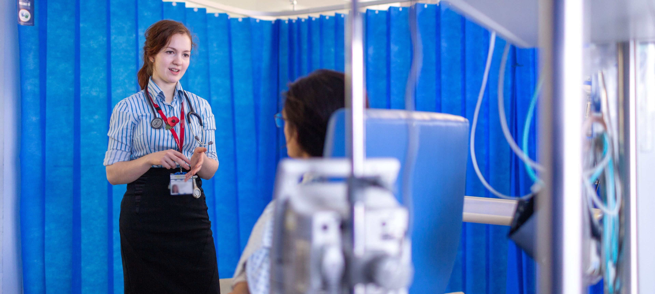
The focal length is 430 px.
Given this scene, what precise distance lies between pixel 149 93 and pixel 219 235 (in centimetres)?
120

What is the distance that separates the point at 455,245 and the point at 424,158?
0.27 m

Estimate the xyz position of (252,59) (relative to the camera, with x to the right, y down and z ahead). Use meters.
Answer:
(-0.47, -0.55, 2.71)

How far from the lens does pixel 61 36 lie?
209cm

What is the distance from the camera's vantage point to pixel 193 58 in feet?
8.20

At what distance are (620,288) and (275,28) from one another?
243cm

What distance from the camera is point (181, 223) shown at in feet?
5.45

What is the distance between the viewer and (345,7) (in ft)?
8.64

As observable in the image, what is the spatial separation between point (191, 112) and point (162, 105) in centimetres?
11

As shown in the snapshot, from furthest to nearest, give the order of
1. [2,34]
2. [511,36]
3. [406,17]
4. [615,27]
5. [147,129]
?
[406,17]
[2,34]
[147,129]
[511,36]
[615,27]

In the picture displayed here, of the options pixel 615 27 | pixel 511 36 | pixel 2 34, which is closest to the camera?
pixel 615 27

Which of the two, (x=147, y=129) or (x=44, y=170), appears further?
(x=44, y=170)

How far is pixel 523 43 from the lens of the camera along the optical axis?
1.19 meters

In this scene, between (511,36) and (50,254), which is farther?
(50,254)

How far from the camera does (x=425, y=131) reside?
2.56 ft

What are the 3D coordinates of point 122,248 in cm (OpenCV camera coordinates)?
(-77, 38, 163)

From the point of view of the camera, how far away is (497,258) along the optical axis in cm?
220

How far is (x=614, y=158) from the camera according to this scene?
762 millimetres

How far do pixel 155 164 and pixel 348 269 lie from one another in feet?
4.14

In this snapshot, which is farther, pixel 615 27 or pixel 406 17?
pixel 406 17

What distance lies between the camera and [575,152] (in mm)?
402

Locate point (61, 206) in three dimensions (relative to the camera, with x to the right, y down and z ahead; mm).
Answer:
(-1288, 286, 2088)

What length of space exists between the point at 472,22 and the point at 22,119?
2231mm
